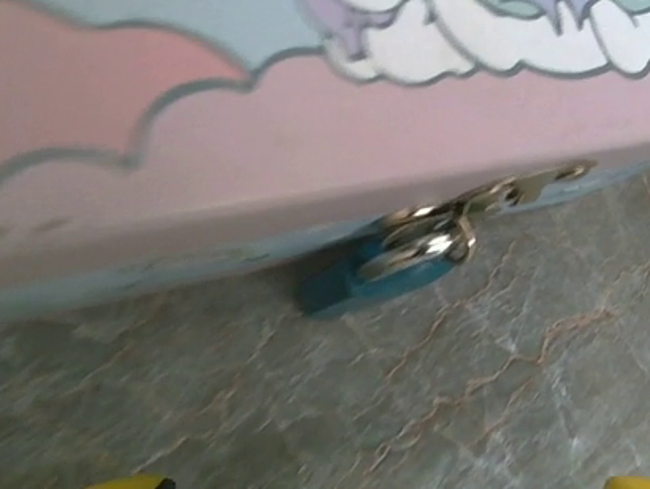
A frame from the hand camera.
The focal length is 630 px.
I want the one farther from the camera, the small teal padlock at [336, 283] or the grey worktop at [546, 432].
The grey worktop, I'd say.

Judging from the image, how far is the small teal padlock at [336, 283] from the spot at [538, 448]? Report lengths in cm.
Approximately 7.6 cm.

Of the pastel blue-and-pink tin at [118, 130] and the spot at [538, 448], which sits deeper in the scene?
The spot at [538, 448] is the farther one.

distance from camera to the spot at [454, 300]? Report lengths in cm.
Somewhere near 15.1 cm.

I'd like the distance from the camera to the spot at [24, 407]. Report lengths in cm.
It's about 11.2 cm away.

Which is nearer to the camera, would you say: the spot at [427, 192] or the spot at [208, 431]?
Pretty sure it's the spot at [427, 192].

